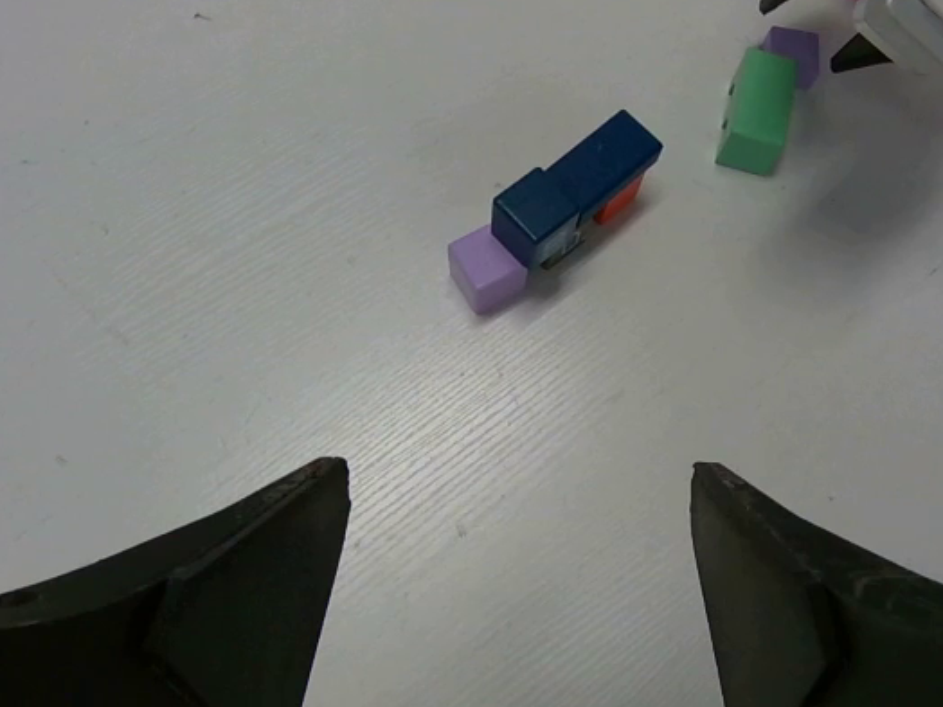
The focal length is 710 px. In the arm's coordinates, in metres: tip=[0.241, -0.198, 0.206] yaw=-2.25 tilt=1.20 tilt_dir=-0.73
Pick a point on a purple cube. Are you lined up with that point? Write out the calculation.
Purple cube: at (486, 268)
Going straight down, the gripper lands at: (480, 557)
Error right in the picture ≈ -0.003 m
Error up in the picture ≈ 0.134 m
Picture right, in the arm's axes = (cos(yaw), sin(yaw)) = (cos(-2.25), sin(-2.25)) = (-0.628, -0.778)
Picture up, in the arm's axes = (-sin(yaw), cos(yaw)) = (0.778, -0.628)
Move = error right * picture right + error up * picture up = -0.003 * (-0.628, -0.778) + 0.134 * (0.778, -0.628) = (0.106, -0.082) m
Goal = tip + move = (0.241, -0.198) + (0.106, -0.082) = (0.347, -0.280) m
Length of the move = sqrt(0.106^2 + (-0.082)^2) = 0.134 m
Lined up (within 0.02 m)? 0.134 >= 0.02, so no
